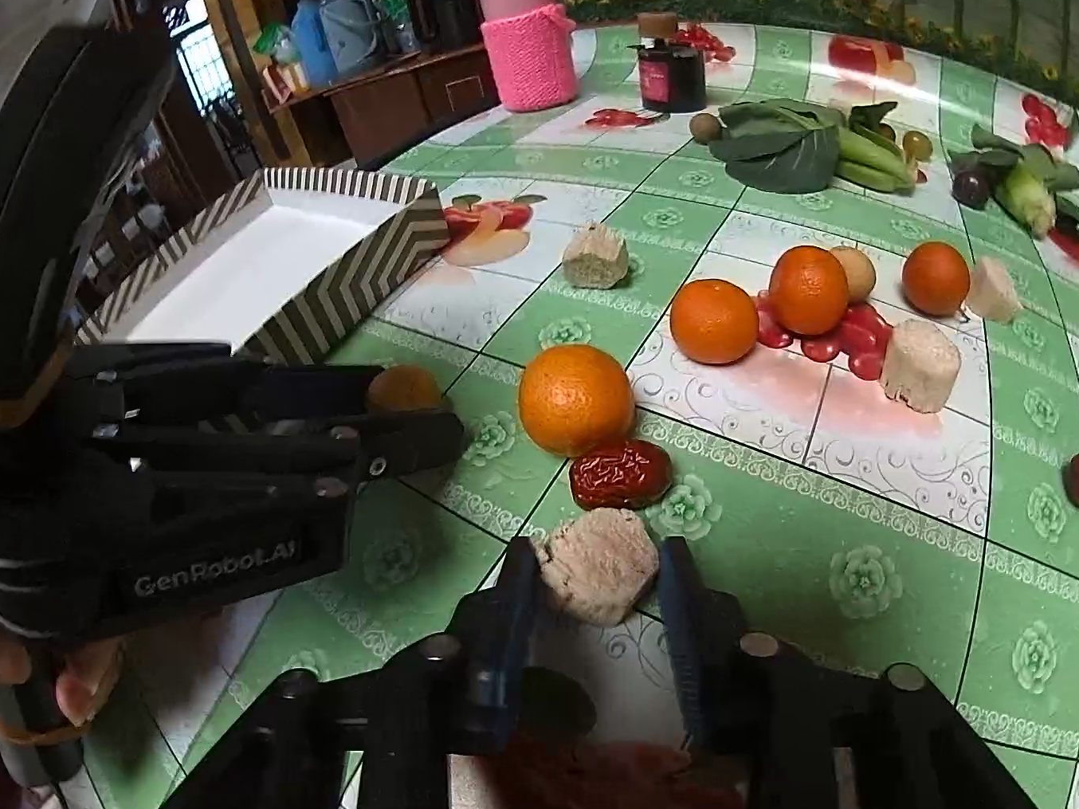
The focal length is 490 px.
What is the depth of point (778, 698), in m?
0.062
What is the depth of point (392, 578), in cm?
13.3
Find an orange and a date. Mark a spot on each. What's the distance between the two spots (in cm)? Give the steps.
Orange: pixel (573, 393), depth ~ 13.3 cm
Date: pixel (630, 476), depth ~ 13.0 cm
Offset across the image ~ 2.7 cm
Depth offset = 13.3 - 13.0 = 0.3 cm
Total distance = sqrt(offset across the image**2 + depth offset**2) = sqrt(2.7**2 + 0.3**2) = 2.7 cm
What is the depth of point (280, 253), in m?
0.268
